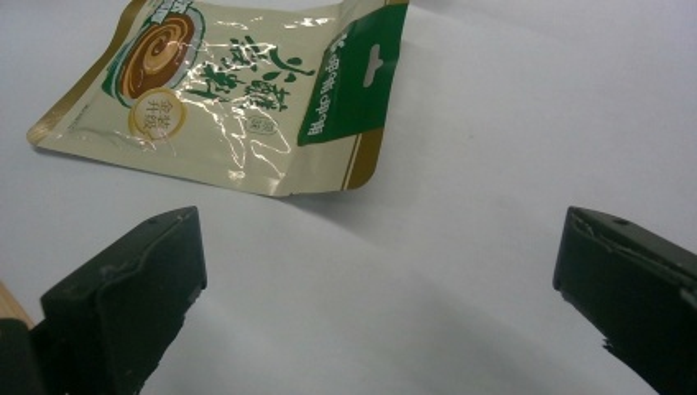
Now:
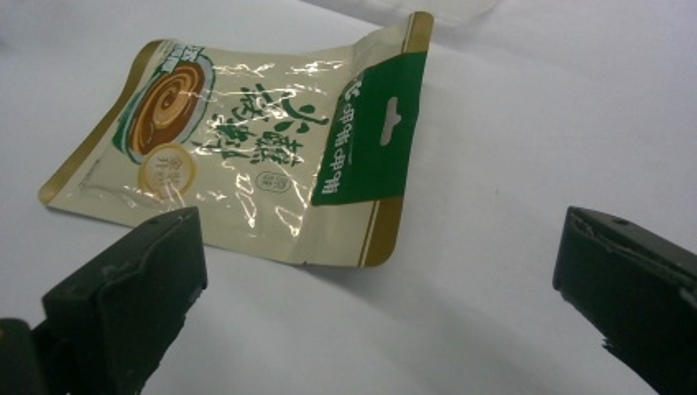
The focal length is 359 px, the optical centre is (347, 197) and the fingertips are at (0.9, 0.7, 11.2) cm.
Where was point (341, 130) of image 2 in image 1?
[327, 78]
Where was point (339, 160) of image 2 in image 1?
[324, 105]
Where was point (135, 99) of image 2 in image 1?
[124, 49]
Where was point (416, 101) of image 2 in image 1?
[397, 47]
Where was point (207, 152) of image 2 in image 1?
[197, 97]
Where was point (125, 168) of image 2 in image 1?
[115, 111]
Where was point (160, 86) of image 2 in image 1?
[150, 35]
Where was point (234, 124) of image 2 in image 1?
[223, 72]
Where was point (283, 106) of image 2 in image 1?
[271, 57]
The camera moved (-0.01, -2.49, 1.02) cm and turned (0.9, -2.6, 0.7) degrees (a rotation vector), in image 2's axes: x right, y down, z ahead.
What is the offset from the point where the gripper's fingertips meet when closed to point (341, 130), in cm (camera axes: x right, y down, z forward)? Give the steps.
Match in image 1: (327, 78)
Lens distortion: small
With the camera's turn undone = (327, 78) rotated by (-0.9, 2.6, -0.7) degrees = (342, 85)
Shift in y = 85 - 130 = -45 px
Pixels from centre = 85 - 197 = -112 px
Depth = (focal length · move down - pixels from centre · move ahead) / shift = (359 · (-2.49) - (-112) · 1.02) / (-45) = (-893.91 - (-114.24)) / (-45) = -779.67 / (-45) = 17.3 cm
Right of the camera = (x - centre x) · depth / focal length = (341 - 347) · 17.3 / 359 = -0.3 cm
Down from the camera = (y - centre y) · depth / focal length = (130 - 197) · 17.3 / 359 = -3.2 cm
Offset = (right, down, depth) - fingertips = (-0.3, -3.2, 17.3) - (0.9, 0.7, 11.2) = (-1.2, -3.9, 6.1) cm
Between the fingers? no
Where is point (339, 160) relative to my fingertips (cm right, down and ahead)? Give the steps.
Match in image 1: (324, 105)
Lens distortion: small
With the camera's turn undone = (324, 105) rotated by (-0.9, 2.6, -0.7) degrees = (339, 111)
Shift in y = 111 - 160 = -49 px
Pixels from centre = 111 - 197 = -86 px
Depth = (focal length · move down - pixels from centre · move ahead) / shift = (359 · (-2.49) - (-86) · 1.02) / (-49) = (-893.91 - (-87.72)) / (-49) = -806.19 / (-49) = 16.5 cm
Right of the camera = (x - centre x) · depth / focal length = (339 - 347) · 16.5 / 359 = -0.4 cm
Down from the camera = (y - centre y) · depth / focal length = (160 - 197) · 16.5 / 359 = -1.7 cm
Offset = (right, down, depth) - fingertips = (-0.4, -1.7, 16.5) - (0.9, 0.7, 11.2) = (-1.3, -2.4, 5.3) cm
Between the fingers? no
